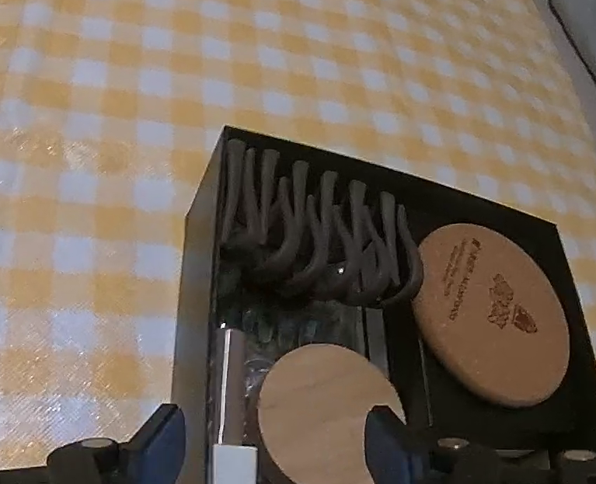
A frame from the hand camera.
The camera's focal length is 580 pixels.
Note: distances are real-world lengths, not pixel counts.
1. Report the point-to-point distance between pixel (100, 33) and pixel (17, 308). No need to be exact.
0.18 metres
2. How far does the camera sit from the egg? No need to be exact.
not in frame
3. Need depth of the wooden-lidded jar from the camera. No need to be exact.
0.22 metres
